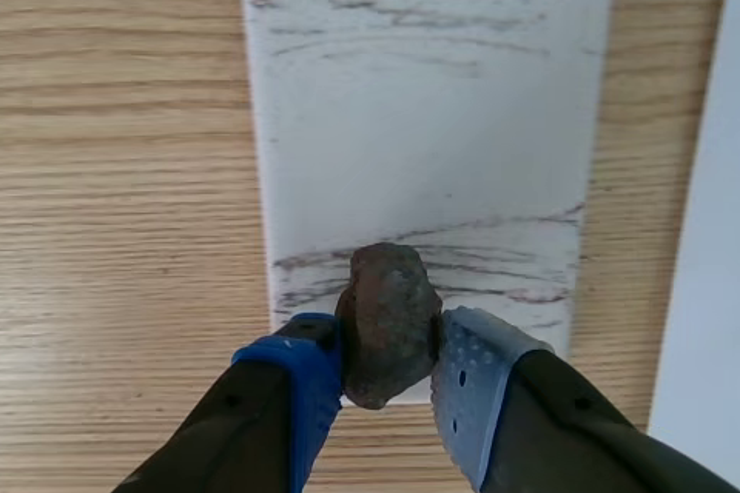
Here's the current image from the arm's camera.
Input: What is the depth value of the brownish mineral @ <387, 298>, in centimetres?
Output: 12.5cm
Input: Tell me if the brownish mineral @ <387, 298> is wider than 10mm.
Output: Yes
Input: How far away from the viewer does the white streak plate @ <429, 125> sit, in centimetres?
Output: 10.5cm
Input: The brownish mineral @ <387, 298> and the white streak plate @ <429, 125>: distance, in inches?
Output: 1.4in
